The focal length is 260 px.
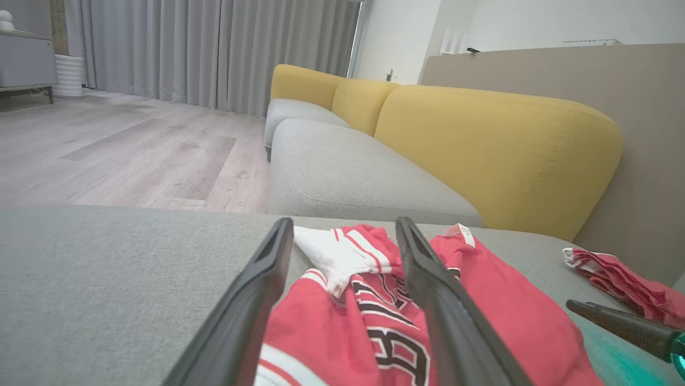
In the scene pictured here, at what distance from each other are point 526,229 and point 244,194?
1116 millimetres

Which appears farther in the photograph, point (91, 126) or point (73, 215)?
point (91, 126)

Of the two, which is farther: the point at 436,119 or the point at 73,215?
the point at 436,119

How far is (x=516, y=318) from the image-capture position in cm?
25.9

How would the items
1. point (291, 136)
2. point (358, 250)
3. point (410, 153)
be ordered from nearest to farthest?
1. point (358, 250)
2. point (291, 136)
3. point (410, 153)

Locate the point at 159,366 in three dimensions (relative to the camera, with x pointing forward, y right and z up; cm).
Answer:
(16.3, -11.8, -10.4)

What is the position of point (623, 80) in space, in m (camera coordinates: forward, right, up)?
(0.728, 0.835, 0.373)

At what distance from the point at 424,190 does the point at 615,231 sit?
565 mm

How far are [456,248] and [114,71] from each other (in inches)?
152.14

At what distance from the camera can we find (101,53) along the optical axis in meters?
2.622

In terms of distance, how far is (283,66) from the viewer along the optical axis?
2.546 metres

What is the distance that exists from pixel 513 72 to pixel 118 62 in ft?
12.059

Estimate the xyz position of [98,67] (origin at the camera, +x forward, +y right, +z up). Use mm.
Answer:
(2664, -2629, 1478)

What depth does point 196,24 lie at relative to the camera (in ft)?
9.012

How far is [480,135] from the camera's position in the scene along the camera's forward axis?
2.723ft

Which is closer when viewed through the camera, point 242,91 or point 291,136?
point 291,136

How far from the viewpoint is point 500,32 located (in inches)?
56.75

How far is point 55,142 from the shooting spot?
1.313 meters

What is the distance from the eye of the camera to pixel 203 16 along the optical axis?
273.3 centimetres

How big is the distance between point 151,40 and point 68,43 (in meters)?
0.722

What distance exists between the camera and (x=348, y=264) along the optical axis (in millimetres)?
228

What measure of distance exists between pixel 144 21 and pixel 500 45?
335.7 cm

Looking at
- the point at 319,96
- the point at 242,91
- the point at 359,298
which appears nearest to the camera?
the point at 359,298
